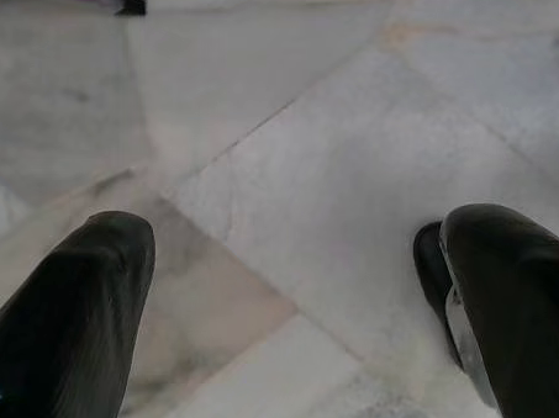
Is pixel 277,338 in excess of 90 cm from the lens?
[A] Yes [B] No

[B]

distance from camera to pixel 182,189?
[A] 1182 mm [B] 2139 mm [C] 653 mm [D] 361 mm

[C]

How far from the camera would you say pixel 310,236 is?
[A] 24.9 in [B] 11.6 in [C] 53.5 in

[A]

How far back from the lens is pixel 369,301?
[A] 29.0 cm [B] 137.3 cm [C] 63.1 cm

[C]

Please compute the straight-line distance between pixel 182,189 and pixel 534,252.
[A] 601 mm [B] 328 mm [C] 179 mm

[A]

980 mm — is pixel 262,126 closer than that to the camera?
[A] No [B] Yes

[B]

